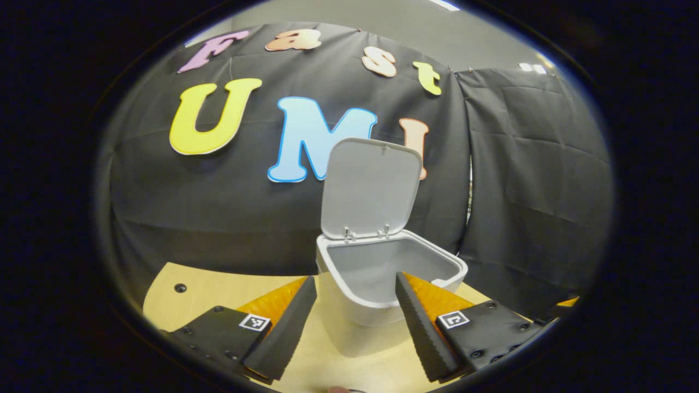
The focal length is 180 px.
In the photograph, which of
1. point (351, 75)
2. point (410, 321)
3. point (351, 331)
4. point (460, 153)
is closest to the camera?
point (410, 321)

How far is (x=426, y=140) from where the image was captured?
0.668m

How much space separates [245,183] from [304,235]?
0.275 m

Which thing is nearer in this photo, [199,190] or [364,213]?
[364,213]

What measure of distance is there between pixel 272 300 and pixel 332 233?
0.224 metres

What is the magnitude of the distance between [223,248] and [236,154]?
1.172ft

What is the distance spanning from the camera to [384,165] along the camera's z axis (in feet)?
1.017

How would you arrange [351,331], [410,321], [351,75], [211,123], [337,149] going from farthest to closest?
1. [351,75]
2. [211,123]
3. [337,149]
4. [351,331]
5. [410,321]

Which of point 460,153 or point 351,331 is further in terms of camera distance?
point 460,153

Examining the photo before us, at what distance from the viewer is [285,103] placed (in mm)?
442

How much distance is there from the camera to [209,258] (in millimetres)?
454

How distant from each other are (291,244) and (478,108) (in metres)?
1.159

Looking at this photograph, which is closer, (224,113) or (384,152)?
(384,152)

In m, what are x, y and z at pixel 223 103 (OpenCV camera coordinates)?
(-0.407, -0.364, 0.367)

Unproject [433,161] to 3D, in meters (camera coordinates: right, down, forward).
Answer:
(0.376, -0.206, 0.691)

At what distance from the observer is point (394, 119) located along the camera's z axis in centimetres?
61.4

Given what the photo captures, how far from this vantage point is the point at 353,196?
0.308 m

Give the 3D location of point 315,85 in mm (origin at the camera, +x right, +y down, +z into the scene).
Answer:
(-117, -465, 473)

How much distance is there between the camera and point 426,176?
26.07 inches

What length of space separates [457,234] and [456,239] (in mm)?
30

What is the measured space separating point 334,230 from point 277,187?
0.955ft

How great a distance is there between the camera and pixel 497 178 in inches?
22.91

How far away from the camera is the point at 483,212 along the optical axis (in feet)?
2.089
